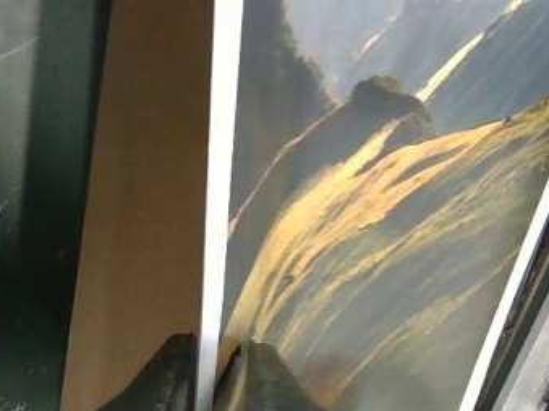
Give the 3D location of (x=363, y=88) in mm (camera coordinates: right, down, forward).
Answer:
(24, -32, 196)

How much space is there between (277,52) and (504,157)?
0.163m

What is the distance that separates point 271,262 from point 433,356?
0.565 feet

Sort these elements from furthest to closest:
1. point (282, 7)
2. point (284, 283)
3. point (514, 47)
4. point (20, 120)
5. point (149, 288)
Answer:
point (514, 47) > point (284, 283) > point (282, 7) > point (149, 288) > point (20, 120)

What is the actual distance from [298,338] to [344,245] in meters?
0.035

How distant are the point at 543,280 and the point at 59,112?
0.328m

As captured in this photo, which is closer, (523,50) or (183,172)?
(183,172)

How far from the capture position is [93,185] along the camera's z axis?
0.133 meters

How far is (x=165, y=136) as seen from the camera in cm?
12.9

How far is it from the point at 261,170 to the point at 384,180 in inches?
2.60

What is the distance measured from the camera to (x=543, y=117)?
0.305m

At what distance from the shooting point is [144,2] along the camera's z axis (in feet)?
0.402

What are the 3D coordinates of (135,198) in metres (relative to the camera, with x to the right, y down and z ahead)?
(-0.027, -0.001, 0.133)

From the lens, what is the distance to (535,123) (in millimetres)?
303

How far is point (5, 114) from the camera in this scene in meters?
0.112

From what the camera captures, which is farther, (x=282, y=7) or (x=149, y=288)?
(x=282, y=7)

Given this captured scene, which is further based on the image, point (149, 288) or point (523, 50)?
point (523, 50)

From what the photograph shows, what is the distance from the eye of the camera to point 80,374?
0.146 metres

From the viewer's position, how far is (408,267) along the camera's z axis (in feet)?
0.900

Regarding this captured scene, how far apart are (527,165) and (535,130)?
0.062 feet

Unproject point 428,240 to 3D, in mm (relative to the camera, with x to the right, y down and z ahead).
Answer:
(59, 14, 275)

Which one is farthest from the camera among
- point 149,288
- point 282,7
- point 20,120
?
point 282,7

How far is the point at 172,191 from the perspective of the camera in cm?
13.1
